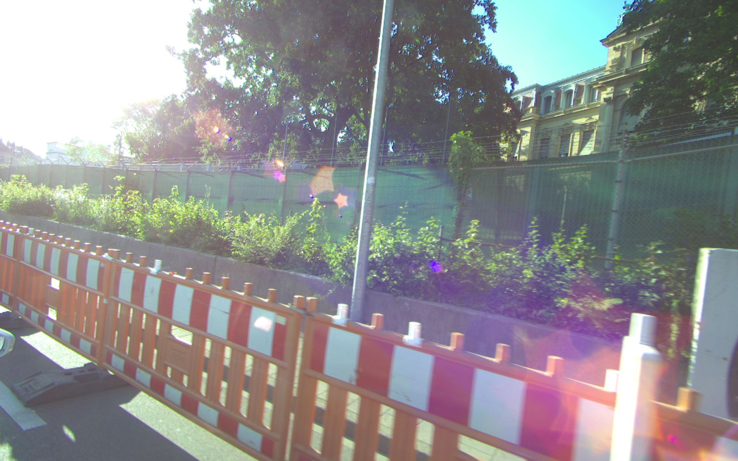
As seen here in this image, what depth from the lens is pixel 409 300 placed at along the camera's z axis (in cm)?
491

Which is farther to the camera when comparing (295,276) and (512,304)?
(295,276)

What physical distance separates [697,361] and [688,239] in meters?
2.40

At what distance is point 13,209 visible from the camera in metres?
12.4

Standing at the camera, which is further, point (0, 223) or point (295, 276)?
point (0, 223)

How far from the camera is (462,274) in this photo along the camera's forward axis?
5.07 meters

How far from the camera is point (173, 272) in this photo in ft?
24.9

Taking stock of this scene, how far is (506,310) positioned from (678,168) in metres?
3.14

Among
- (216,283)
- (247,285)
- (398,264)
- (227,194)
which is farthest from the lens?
(227,194)

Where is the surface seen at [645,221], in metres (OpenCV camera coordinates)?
(3.82, -0.27, 5.27)

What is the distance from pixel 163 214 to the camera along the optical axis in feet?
28.6

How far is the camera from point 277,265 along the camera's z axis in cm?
647

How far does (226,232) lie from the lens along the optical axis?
7.84 meters

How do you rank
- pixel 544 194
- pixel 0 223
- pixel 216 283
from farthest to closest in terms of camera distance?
pixel 0 223
pixel 216 283
pixel 544 194

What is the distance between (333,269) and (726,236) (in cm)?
544

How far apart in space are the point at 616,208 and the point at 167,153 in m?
49.5

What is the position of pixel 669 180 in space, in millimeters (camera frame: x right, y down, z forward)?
(4052, -784, 5145)

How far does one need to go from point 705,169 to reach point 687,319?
2.28 m

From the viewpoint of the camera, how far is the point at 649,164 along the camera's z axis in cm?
531

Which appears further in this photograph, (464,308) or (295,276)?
(295,276)

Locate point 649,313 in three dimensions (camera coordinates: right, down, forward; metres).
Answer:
(2.78, 0.70, 3.79)

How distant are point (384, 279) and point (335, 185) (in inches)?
157

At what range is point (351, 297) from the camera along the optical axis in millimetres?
5372
